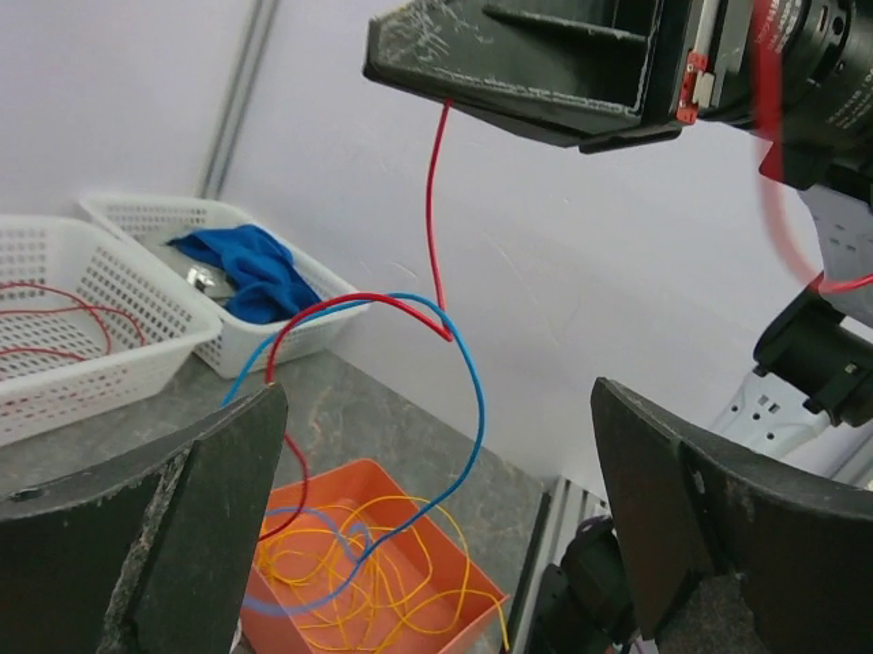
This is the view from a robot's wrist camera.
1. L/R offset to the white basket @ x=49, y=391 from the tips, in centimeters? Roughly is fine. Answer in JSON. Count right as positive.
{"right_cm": -32}
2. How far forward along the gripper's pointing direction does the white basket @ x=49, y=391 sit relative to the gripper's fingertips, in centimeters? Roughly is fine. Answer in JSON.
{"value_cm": 15}
